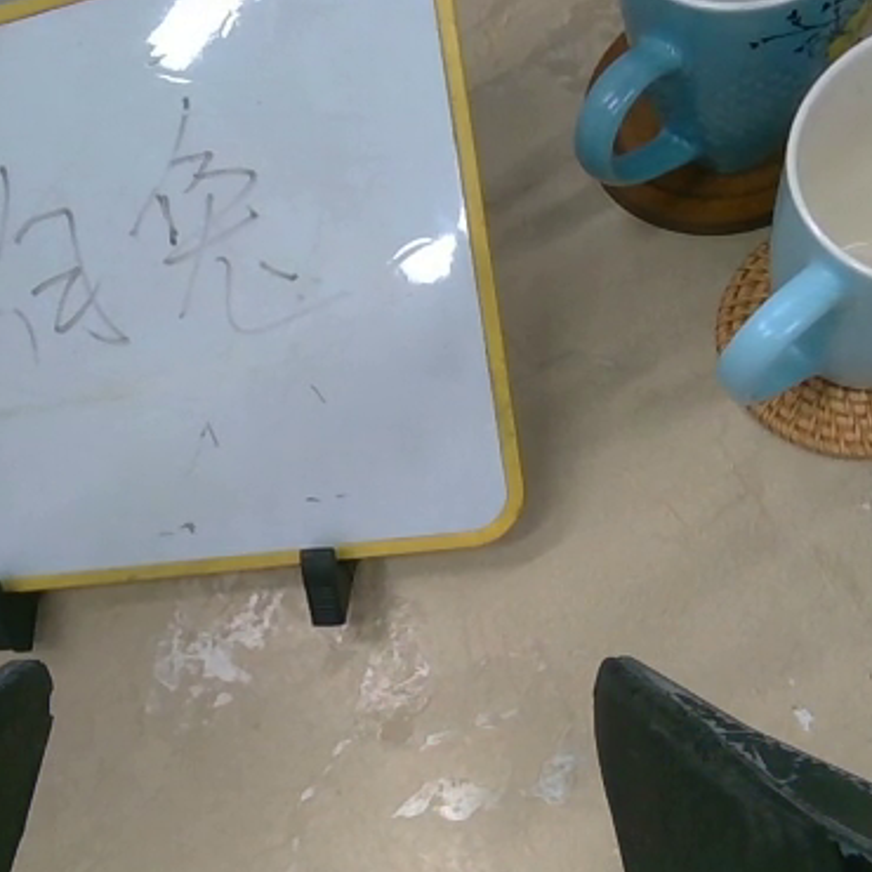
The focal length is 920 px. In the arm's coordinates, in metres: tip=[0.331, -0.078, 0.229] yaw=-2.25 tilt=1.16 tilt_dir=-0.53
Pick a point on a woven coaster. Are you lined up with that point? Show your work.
Woven coaster: pixel (826, 418)
Spot straight below the gripper: (521, 753)
Error right in the picture: about 0.118 m
Error up in the picture: about 0.116 m
Picture right, in the arm's axes = (cos(yaw), sin(yaw)) = (cos(-2.25), sin(-2.25)) = (-0.628, -0.778)
Picture up, in the arm's axes = (-sin(yaw), cos(yaw)) = (0.778, -0.628)
Move = error right * picture right + error up * picture up = 0.118 * (-0.628, -0.778) + 0.116 * (0.778, -0.628) = (0.016, -0.165) m
Target = tip + move = (0.331, -0.078) + (0.016, -0.165) = (0.347, -0.243) m
Distance to move = sqrt(0.016^2 + (-0.165)^2) = 0.166 m
Lined up (within 0.02 m)? 0.166 >= 0.02, so no
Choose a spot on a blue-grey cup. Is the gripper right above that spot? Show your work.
Blue-grey cup: pixel (731, 34)
Spot straight below the gripper: (521, 753)
Error right in the picture: about 0.090 m
Error up in the picture: about 0.204 m
Picture right, in the arm's axes = (cos(yaw), sin(yaw)) = (cos(-2.25), sin(-2.25)) = (-0.628, -0.778)
Picture up, in the arm's axes = (-sin(yaw), cos(yaw)) = (0.778, -0.628)
Move = error right * picture right + error up * picture up = 0.090 * (-0.628, -0.778) + 0.204 * (0.778, -0.628) = (0.102, -0.198) m
Target = tip + move = (0.331, -0.078) + (0.102, -0.198) = (0.433, -0.276) m
Distance to move = sqrt(0.102^2 + (-0.198)^2) = 0.223 m
Lined up (within 0.02 m)? 0.223 >= 0.02, so no
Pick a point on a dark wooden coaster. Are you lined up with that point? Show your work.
Dark wooden coaster: pixel (696, 201)
Spot straight below the gripper: (521, 753)
Error right in the picture: about 0.082 m
Error up in the picture: about 0.209 m
Picture right, in the arm's axes = (cos(yaw), sin(yaw)) = (cos(-2.25), sin(-2.25)) = (-0.628, -0.778)
Picture up, in the arm's axes = (-sin(yaw), cos(yaw)) = (0.778, -0.628)
Move = error right * picture right + error up * picture up = 0.082 * (-0.628, -0.778) + 0.209 * (0.778, -0.628) = (0.111, -0.195) m
Target = tip + move = (0.331, -0.078) + (0.111, -0.195) = (0.442, -0.273) m
Distance to move = sqrt(0.111^2 + (-0.195)^2) = 0.224 m
Lined up (within 0.02 m)? 0.224 >= 0.02, so no
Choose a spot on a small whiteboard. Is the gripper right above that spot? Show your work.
Small whiteboard: pixel (114, 260)
Spot straight below the gripper: (521, 753)
Error right in the picture: about -0.124 m
Error up in the picture: about 0.170 m
Picture right, in the arm's axes = (cos(yaw), sin(yaw)) = (cos(-2.25), sin(-2.25)) = (-0.628, -0.778)
Picture up, in the arm's axes = (-sin(yaw), cos(yaw)) = (0.778, -0.628)
Move = error right * picture right + error up * picture up = -0.124 * (-0.628, -0.778) + 0.170 * (0.778, -0.628) = (0.210, -0.010) m
Target = tip + move = (0.331, -0.078) + (0.210, -0.010) = (0.541, -0.088) m
Distance to move = sqrt(0.210^2 + (-0.010)^2) = 0.210 m
Lined up (within 0.02 m)? 0.210 >= 0.02, so no
